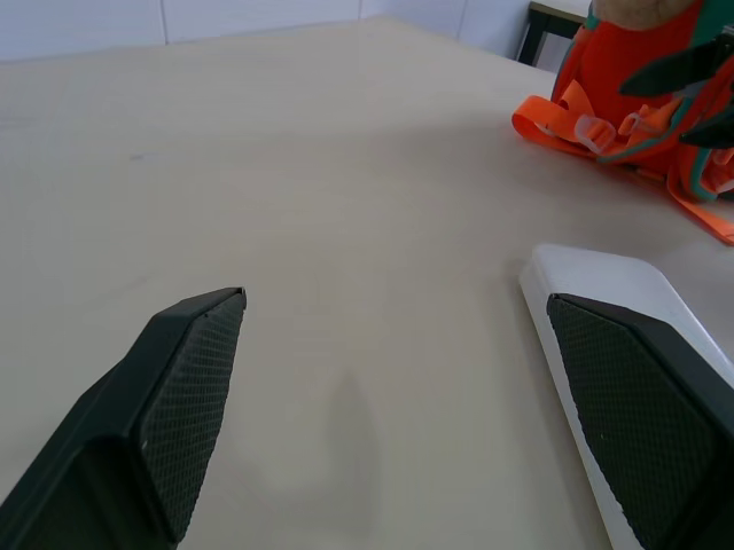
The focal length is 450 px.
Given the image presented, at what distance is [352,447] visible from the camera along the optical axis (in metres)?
0.177

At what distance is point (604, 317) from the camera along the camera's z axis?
0.266 feet

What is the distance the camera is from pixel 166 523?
0.064 m

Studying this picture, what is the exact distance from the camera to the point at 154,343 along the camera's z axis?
0.070 meters

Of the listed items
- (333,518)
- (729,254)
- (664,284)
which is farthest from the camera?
(729,254)

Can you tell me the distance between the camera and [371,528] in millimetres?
155

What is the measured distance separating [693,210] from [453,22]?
2.187 ft

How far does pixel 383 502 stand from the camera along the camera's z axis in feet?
0.534

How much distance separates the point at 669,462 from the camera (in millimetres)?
64

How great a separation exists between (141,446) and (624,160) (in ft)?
1.519

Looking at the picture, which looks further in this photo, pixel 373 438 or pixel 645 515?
pixel 373 438

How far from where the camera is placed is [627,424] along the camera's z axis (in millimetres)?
73

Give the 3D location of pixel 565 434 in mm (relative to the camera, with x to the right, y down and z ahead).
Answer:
(85, 68, 192)

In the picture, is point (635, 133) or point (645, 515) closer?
point (645, 515)

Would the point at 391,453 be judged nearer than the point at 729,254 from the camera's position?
Yes

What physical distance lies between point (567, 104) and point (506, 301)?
0.280 metres

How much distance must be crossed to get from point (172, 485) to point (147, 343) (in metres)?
0.021

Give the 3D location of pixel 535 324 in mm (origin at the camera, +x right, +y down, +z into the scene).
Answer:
(90, 26, 243)

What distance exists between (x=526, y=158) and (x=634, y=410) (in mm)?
373

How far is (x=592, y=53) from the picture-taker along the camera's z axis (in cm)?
41.6

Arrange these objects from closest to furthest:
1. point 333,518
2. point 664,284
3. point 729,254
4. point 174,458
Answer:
point 174,458 → point 333,518 → point 664,284 → point 729,254

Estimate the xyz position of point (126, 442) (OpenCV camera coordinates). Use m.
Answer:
(-0.030, 0.021, 0.056)
